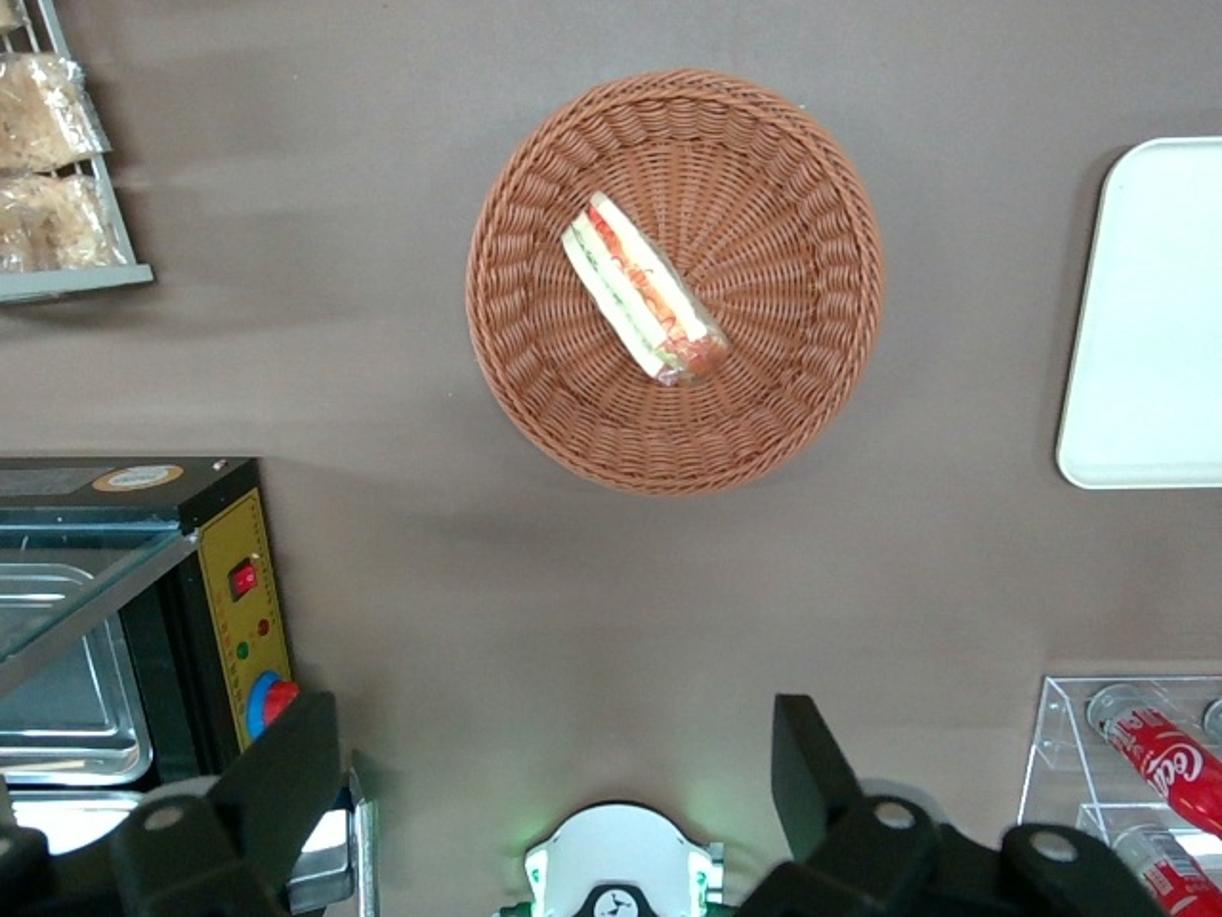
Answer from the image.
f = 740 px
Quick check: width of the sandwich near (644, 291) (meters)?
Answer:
I'd put it at 0.05m.
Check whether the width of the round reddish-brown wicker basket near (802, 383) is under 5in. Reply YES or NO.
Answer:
NO
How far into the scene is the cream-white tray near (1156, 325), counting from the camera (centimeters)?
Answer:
It's roughly 57cm from the lens.
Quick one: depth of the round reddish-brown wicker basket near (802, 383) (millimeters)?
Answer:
I'd estimate 564mm.
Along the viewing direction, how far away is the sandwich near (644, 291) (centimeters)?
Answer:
48cm from the camera.
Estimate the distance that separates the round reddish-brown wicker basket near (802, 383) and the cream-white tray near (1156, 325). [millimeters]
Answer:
It comes to 280mm.
